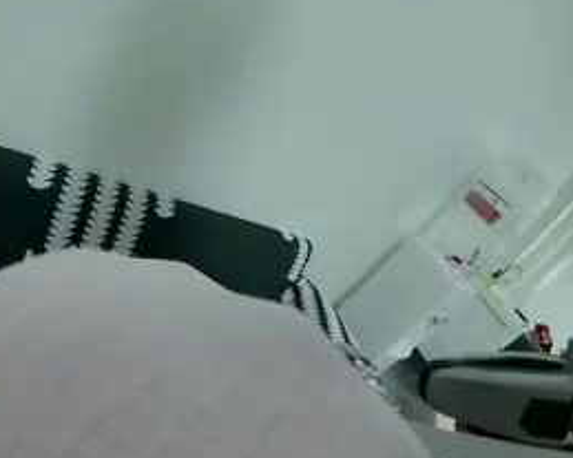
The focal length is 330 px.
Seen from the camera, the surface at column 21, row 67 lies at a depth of 43.2 cm.
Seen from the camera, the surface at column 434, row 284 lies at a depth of 118.0 cm.
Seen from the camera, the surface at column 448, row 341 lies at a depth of 198.5 cm.
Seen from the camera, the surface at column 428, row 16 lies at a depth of 72.4 cm.
